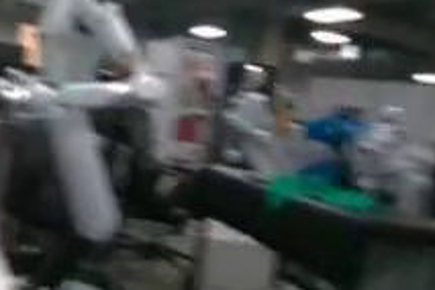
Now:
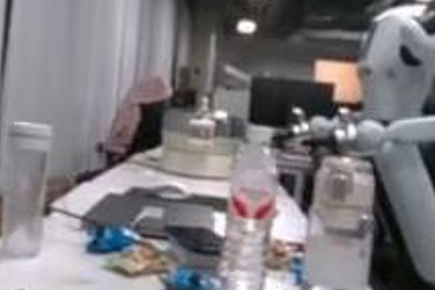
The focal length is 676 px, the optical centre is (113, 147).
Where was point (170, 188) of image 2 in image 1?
out of view
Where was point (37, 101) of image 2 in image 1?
out of view
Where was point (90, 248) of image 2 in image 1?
out of view
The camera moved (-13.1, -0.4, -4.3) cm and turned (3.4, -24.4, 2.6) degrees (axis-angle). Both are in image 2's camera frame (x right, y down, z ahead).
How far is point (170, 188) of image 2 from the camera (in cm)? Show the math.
Same point in image 1: out of view, so can't triangulate
Depth by eye ≈ 179.9 cm
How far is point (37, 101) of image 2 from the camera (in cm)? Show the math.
Same point in image 1: out of view, so can't triangulate
Depth by eye ≈ 387.4 cm
